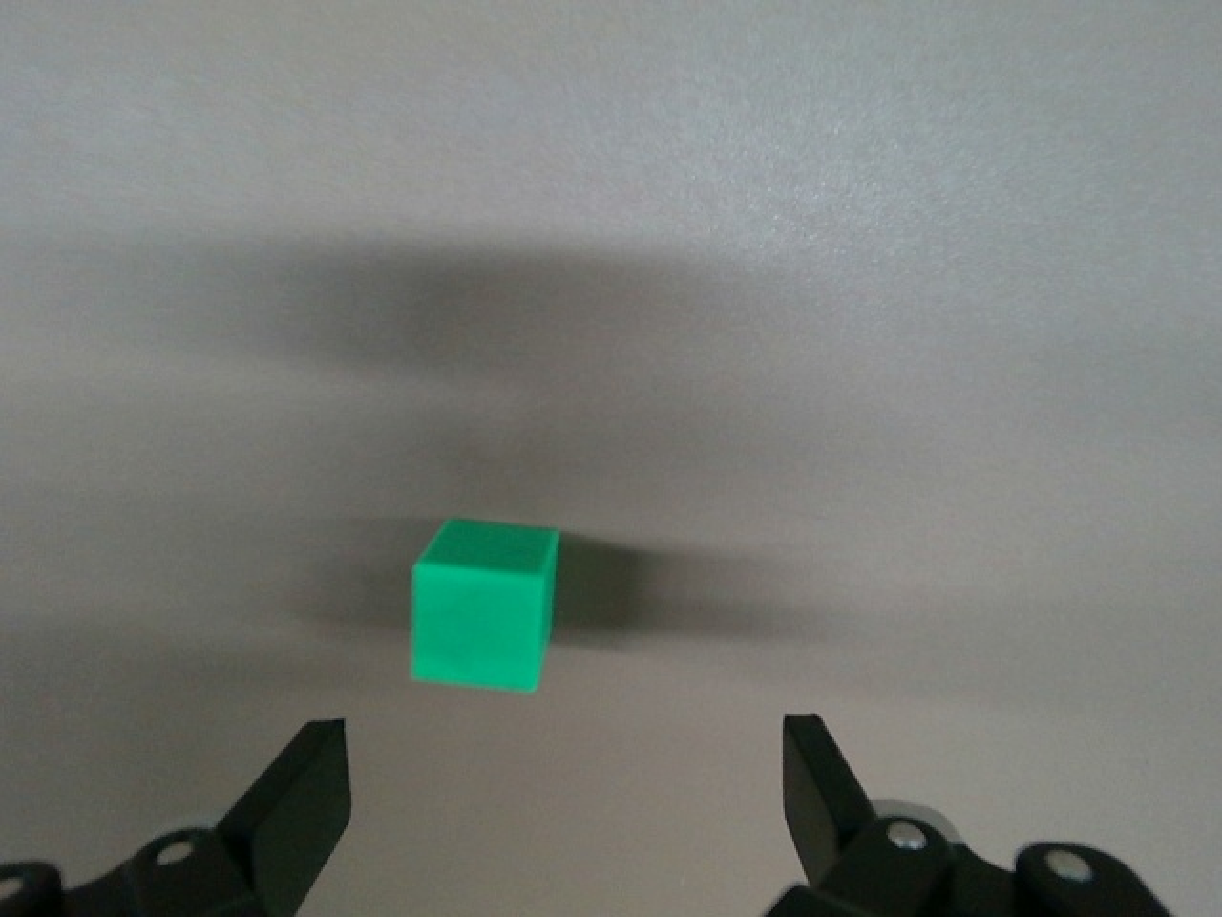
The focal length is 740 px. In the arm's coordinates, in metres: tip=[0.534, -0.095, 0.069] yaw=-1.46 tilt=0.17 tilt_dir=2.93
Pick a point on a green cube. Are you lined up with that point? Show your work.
Green cube: at (485, 604)
Where the gripper would land: (590, 592)
Error right in the image ≈ -0.025 m
Error up in the image ≈ 0.013 m
Image right, in the arm's axes = (cos(yaw), sin(yaw)) = (cos(-1.46), sin(-1.46)) = (0.111, -0.994)
Image up, in the arm's axes = (-sin(yaw), cos(yaw)) = (0.994, 0.111)
Move = error right × image right + error up × image up = -0.025 × (0.111, -0.994) + 0.013 × (0.994, 0.111) = (0.010, 0.026) m
Goal = tip + move = (0.534, -0.095) + (0.010, 0.026) = (0.544, -0.069) m
Distance to move = √(0.010² + 0.026²) = 0.028 m
Lined up (within 0.02 m)? 0.028 ≥ 0.02, so no
